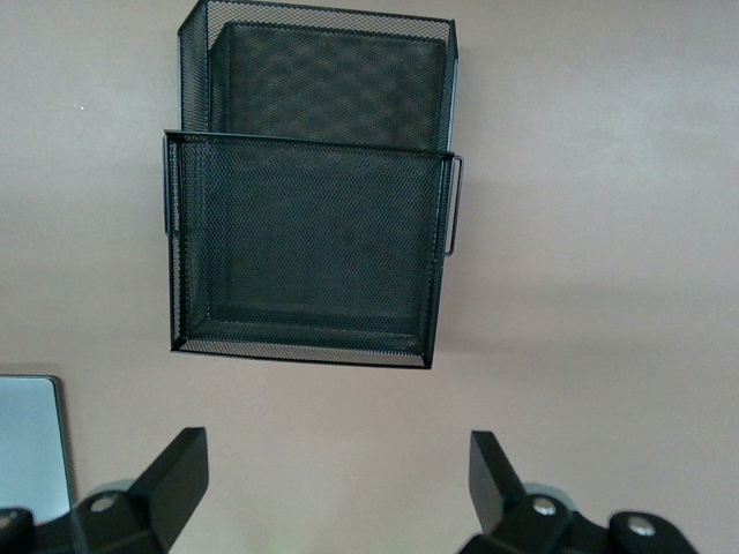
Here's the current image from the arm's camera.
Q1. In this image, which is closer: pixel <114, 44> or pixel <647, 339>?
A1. pixel <114, 44>

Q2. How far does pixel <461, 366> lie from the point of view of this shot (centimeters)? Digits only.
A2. 57.8

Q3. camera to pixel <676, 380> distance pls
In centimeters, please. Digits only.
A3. 58.3

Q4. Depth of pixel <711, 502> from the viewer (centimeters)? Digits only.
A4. 62.1

